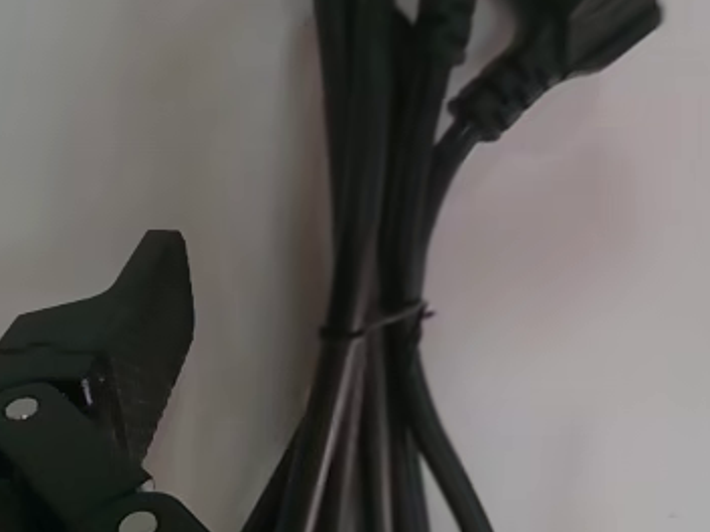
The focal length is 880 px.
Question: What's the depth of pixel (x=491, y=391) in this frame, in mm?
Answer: Around 194mm.

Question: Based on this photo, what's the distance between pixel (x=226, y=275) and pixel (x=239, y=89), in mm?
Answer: Around 35mm.

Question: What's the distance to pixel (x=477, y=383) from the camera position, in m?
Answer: Around 0.192m.

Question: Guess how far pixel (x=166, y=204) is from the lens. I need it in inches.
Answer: Around 6.4in.

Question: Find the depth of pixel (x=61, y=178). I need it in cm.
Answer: Around 15.4cm.

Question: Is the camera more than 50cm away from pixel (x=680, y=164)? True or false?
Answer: False.

